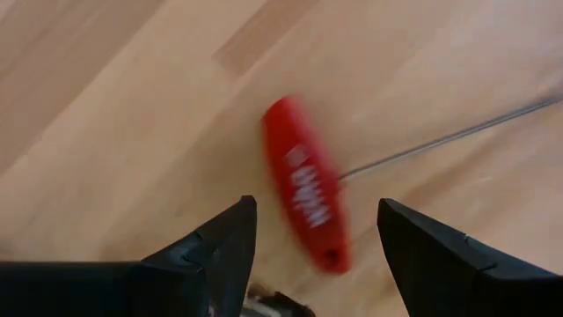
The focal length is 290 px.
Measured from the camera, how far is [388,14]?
11.7 cm

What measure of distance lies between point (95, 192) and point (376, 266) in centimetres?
13.4

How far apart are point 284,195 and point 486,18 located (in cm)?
11.1

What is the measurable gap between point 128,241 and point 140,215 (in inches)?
0.57

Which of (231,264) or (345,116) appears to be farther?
(345,116)

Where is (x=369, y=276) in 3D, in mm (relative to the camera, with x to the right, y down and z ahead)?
(40, 54, 133)

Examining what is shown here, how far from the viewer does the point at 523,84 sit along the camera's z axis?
120 mm

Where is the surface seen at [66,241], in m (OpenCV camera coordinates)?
(-0.103, 0.038, 0.133)

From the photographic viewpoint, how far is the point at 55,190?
130 mm

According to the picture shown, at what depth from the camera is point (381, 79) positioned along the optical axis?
0.397 feet

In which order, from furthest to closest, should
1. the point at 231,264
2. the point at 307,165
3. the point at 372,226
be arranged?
the point at 372,226 > the point at 307,165 > the point at 231,264

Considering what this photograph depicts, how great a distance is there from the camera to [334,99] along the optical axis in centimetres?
12.3

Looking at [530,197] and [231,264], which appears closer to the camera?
[231,264]

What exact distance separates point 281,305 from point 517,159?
0.412 feet

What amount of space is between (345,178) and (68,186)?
12.7cm

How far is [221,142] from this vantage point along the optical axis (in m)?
0.126

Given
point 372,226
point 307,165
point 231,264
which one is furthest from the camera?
point 372,226

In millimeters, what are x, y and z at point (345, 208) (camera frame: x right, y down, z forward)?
(28, 21, 129)

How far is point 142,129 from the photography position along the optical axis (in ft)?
0.412

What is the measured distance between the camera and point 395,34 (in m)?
0.118

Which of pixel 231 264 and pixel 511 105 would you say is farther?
pixel 511 105

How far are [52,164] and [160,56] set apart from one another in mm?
70

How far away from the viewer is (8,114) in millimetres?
126
